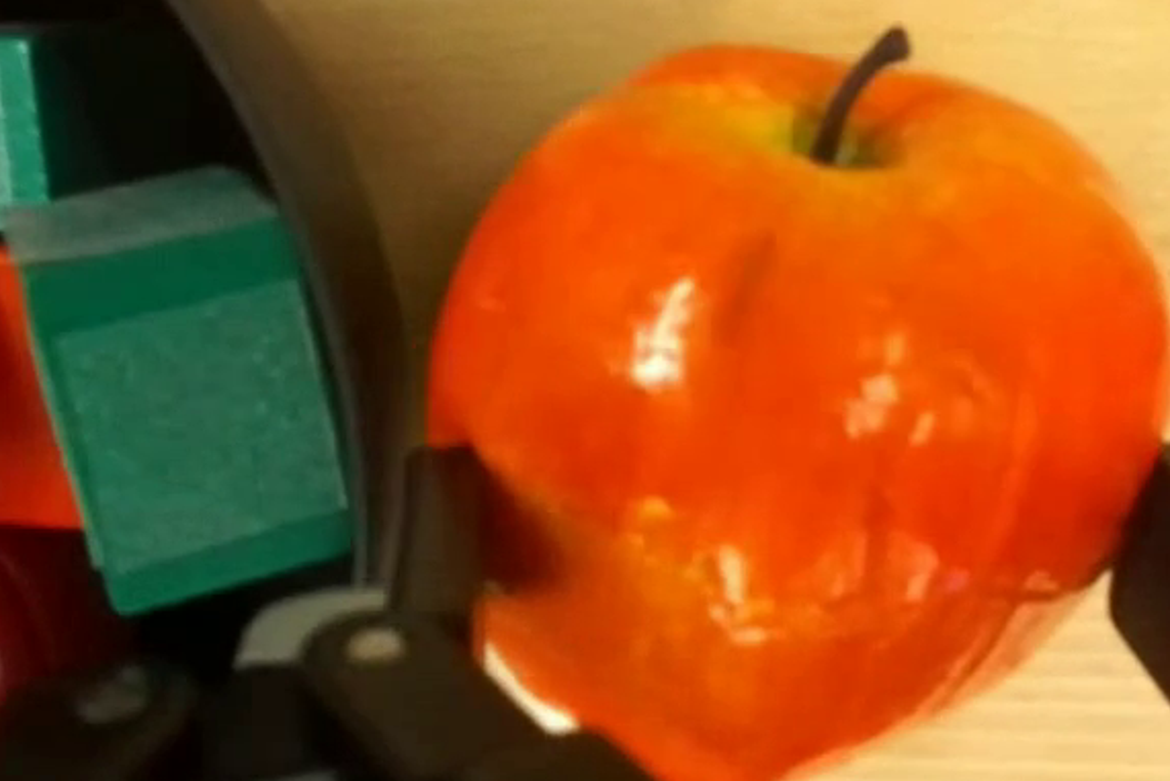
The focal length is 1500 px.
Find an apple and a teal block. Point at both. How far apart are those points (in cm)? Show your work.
Apple: pixel (802, 388), depth ≈ 14.4 cm
Teal block: pixel (164, 296), depth ≈ 18.0 cm
Offset in the image plane ≈ 7.2 cm
Depth offset = 18.0 - 14.4 = 3.6 cm
Total distance = √(offset in the image plane² + depth offset²) = √(7.2² + 3.6²) = 8.0 cm
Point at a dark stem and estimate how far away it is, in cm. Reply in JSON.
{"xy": [830, 148], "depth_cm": 16.3}
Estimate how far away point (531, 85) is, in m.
0.238
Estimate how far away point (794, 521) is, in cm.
14.5
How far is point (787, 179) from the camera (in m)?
0.151
